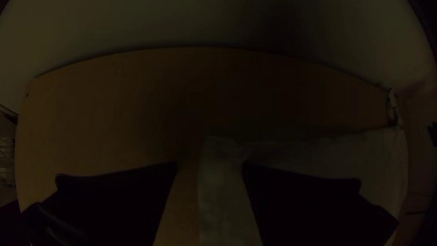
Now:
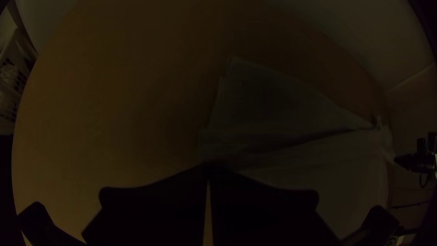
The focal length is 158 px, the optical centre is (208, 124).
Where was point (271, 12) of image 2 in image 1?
[295, 78]
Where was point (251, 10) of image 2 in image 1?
[261, 95]
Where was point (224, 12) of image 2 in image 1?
[204, 133]
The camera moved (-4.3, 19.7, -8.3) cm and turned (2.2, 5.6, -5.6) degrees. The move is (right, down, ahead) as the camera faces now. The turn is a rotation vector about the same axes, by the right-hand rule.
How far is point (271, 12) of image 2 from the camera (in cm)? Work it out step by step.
Match in image 1: (295, 78)
Lens distortion: too large to triangulate
Depth by eye ≈ 24.7 cm
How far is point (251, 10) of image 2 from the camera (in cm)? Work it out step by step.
Match in image 1: (261, 95)
Lens distortion: too large to triangulate
Depth by eye ≈ 23.1 cm
